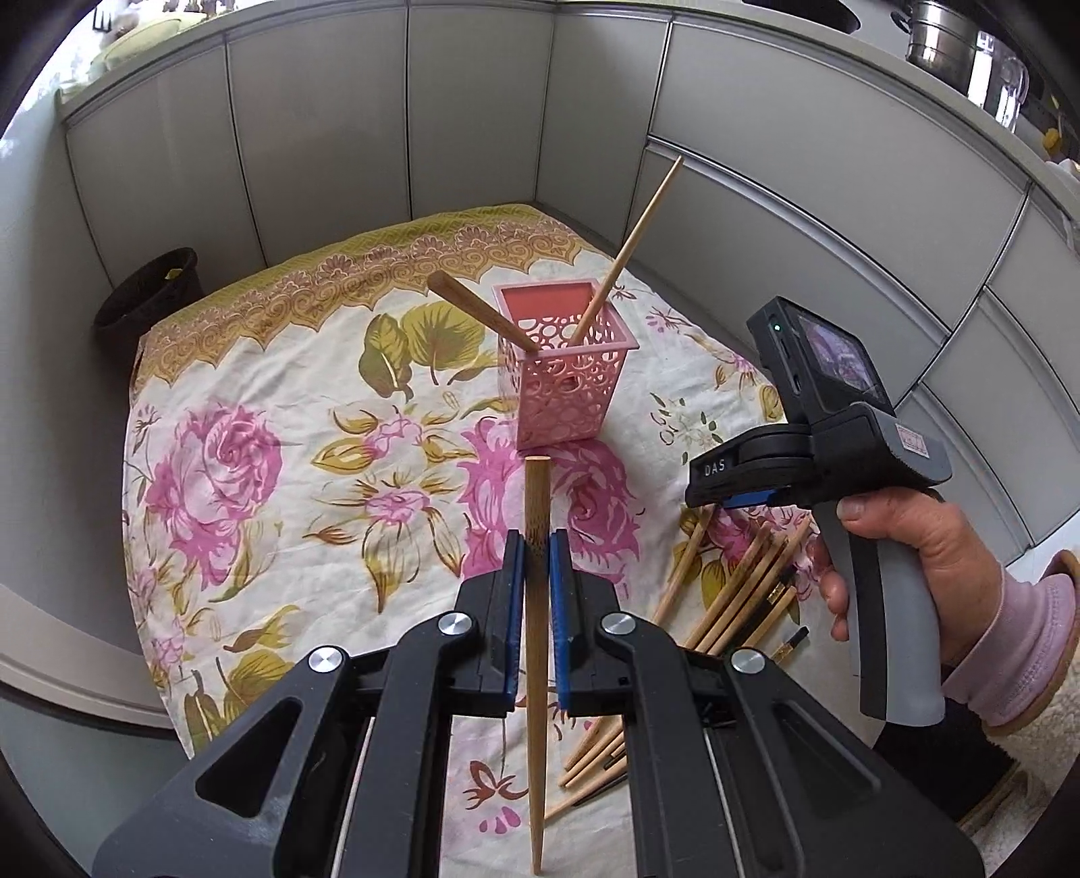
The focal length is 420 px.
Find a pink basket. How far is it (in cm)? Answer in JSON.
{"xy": [560, 388], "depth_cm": 26.8}
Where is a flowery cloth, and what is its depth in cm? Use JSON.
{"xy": [324, 467], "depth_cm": 28.3}
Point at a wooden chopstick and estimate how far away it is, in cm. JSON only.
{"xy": [598, 300], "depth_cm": 26.6}
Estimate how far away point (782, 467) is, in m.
0.15
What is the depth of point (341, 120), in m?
0.64
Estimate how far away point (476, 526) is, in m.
0.27
